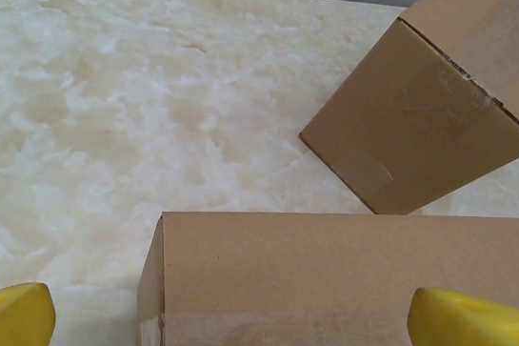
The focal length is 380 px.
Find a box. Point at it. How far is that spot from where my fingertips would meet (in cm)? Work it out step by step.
Where the fingertips would meet: pixel (231, 305), depth ≈ 9.4 cm
Box: pixel (436, 110), depth ≈ 28.3 cm
Ahead = object depth - fingertip depth = 28.3 - 9.4 = 18.9 cm
Right of the fingertips ≈ 15.8 cm
Down from the fingertips ≈ -7.8 cm
Straight-line distance = sqrt(ahead^2 + right^2 + down^2) = sqrt(18.9^2 + 15.8^2 + (-7.8)^2) = 25.8 cm
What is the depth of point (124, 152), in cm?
34.5
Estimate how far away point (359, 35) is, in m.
0.534
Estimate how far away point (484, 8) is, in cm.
31.2
